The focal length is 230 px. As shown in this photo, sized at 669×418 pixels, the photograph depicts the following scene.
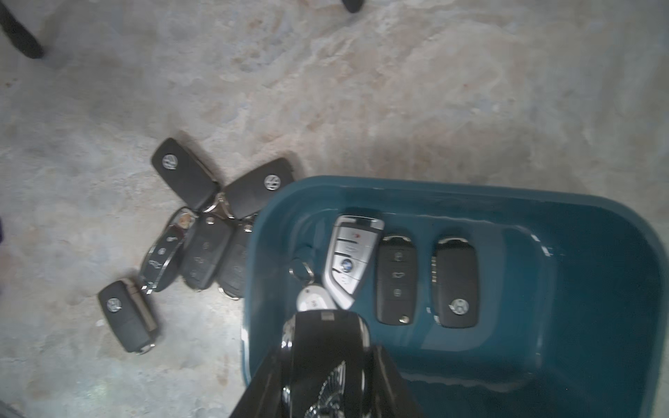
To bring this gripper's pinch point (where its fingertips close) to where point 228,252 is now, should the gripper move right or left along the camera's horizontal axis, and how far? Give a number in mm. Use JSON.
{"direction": "left", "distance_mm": 88}

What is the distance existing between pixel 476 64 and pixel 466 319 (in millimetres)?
200

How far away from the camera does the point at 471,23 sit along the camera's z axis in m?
0.199

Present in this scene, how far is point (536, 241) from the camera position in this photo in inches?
7.78

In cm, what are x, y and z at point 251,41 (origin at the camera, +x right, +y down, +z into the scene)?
(-7.1, -15.5, 22.2)

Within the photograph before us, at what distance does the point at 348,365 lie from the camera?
0.240 ft

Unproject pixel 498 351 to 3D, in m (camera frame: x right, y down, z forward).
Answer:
(0.150, 0.108, 0.203)

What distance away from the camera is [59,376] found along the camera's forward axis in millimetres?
252

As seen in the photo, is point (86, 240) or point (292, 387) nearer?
point (292, 387)

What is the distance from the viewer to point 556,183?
19.7 centimetres

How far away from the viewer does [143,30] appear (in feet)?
0.762

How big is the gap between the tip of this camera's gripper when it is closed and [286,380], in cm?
2.5

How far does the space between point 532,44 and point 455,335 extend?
0.784ft

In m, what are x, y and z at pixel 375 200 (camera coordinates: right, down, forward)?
(0.042, -0.014, 0.199)

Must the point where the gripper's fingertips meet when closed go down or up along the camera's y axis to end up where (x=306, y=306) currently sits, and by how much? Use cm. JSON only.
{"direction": "down", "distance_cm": 2.2}

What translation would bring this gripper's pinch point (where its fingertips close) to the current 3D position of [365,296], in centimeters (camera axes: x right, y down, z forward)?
(3.5, 1.6, 11.7)

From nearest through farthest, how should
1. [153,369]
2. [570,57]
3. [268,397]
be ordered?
[268,397] < [570,57] < [153,369]

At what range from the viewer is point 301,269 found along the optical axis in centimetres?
21.4

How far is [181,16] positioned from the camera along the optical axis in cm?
22.8

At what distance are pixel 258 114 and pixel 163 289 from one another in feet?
0.620

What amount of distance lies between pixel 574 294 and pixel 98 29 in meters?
0.486

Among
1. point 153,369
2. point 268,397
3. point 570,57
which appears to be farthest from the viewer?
point 153,369

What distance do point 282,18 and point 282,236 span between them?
0.189 metres

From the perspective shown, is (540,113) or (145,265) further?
(145,265)

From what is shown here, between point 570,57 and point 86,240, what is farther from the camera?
point 86,240

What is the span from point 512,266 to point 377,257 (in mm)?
116

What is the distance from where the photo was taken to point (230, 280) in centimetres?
21.1
